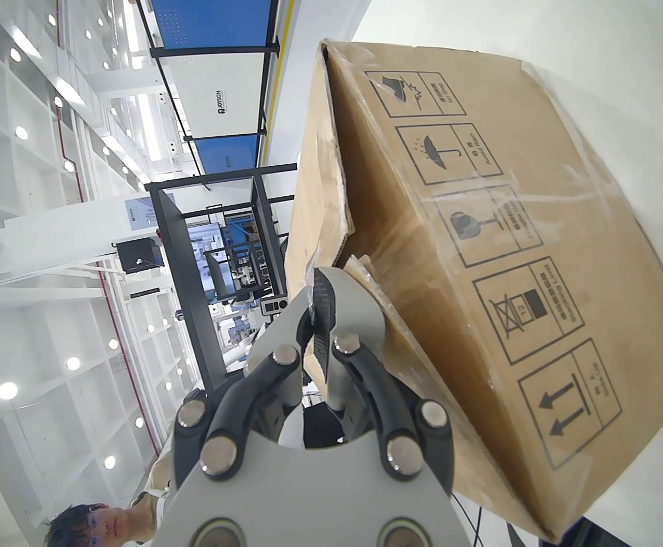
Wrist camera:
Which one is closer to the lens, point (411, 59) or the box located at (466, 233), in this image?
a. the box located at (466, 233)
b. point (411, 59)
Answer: a. the box located at (466, 233)
